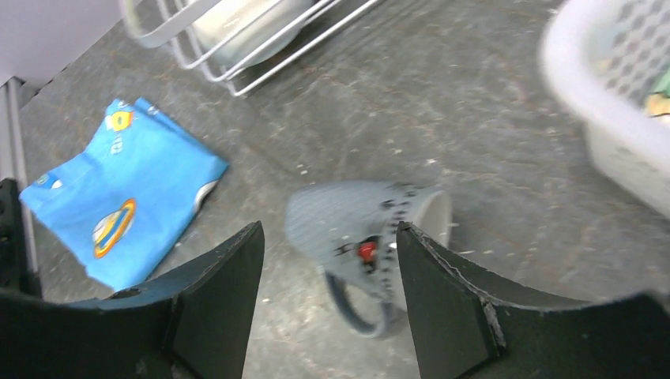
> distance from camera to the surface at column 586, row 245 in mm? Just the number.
195
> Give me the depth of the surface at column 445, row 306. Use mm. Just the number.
86
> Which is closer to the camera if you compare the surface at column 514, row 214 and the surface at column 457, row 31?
surface at column 514, row 214
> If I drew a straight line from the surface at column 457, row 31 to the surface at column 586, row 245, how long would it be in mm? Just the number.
185
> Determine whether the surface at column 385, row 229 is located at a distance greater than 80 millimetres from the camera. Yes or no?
Yes.
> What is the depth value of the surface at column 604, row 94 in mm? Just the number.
120
